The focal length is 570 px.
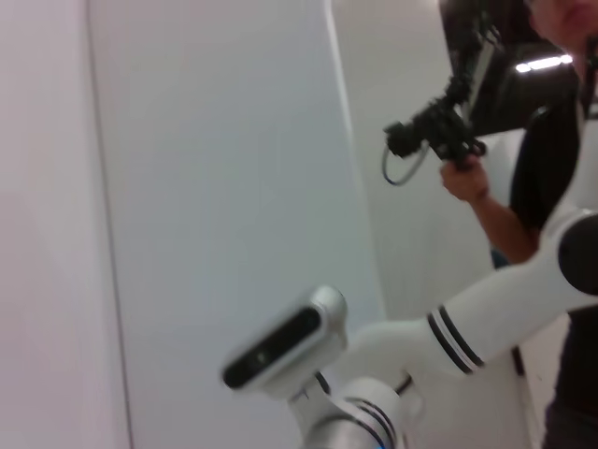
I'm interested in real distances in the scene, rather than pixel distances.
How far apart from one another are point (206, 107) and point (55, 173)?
9.66 inches

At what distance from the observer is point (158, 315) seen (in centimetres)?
86.2

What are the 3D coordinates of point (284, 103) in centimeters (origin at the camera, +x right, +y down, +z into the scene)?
(-1.2, -18.6, 85.7)

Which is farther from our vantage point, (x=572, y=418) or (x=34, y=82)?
(x=572, y=418)

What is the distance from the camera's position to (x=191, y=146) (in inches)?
34.89

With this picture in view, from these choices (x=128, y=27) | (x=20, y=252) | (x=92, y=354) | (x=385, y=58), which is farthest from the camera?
(x=385, y=58)

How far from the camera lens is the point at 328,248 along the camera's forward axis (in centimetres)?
81.5

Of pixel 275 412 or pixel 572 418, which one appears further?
pixel 572 418

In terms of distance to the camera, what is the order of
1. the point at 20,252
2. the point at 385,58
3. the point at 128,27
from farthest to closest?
the point at 385,58 > the point at 128,27 > the point at 20,252

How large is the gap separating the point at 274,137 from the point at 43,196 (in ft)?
1.081

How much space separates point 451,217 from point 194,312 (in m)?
1.111

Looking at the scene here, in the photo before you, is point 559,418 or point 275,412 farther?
point 559,418

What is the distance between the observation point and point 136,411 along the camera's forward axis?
2.777ft

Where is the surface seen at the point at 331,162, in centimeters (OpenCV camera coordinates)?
(5.6, -9.5, 83.2)

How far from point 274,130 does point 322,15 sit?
0.613 feet

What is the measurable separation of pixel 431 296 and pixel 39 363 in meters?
1.276

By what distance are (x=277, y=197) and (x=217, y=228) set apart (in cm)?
10.4

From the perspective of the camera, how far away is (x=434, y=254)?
68.66 inches

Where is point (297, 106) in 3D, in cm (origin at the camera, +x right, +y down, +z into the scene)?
(0.7, -18.1, 85.2)

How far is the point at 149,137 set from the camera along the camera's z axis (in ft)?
2.975

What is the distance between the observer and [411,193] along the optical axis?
1782mm

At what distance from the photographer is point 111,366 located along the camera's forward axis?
32.80 inches

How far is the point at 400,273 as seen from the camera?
1.755 metres
